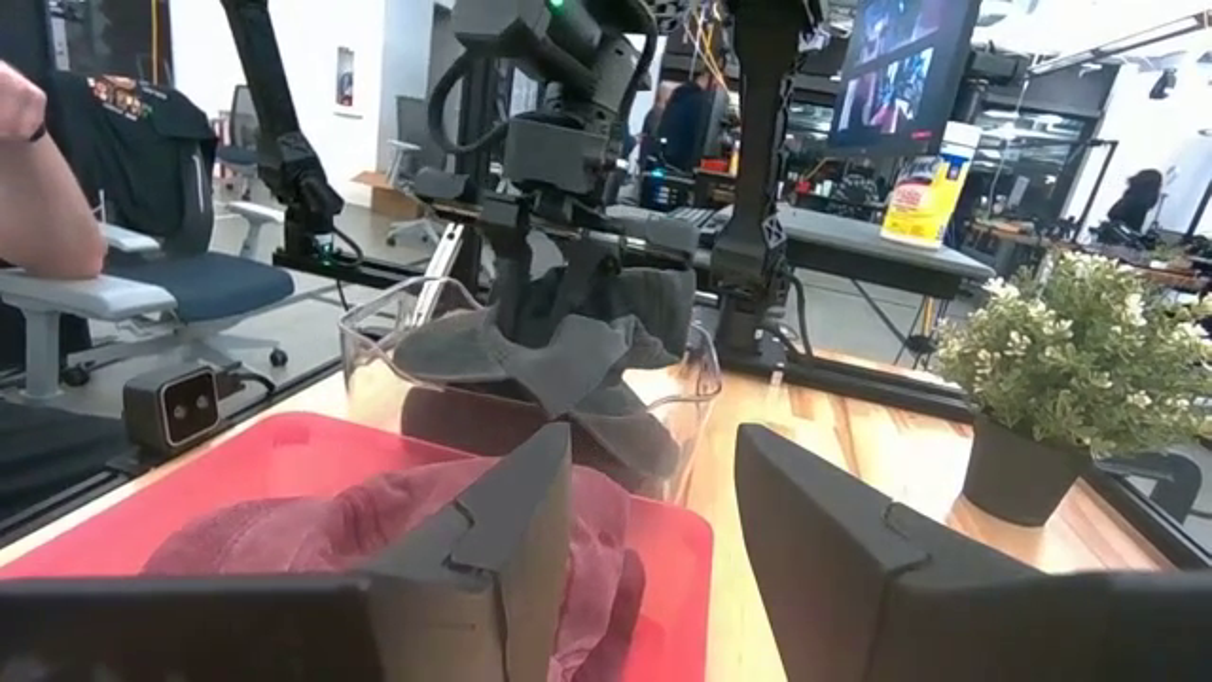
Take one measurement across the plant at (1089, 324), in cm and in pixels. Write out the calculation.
Physical size ≈ 13.8 cm
Edge pixels: (1058, 443), (1107, 260)
Size in the image = √((1107 - 1058)² + (443 - 260)²) = 189 px
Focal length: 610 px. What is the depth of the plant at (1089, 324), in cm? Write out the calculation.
Depth = focal length × physical size / size in the image = 610 × 13.8 / 189 = 44.5 cm
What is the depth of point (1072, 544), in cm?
50.1
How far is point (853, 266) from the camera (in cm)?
103.1
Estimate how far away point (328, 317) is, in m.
3.02
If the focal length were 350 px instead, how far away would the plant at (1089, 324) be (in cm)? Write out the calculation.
Depth = focal length × physical size / size in the image = 350 × 13.8 / 189 = 25.6 cm
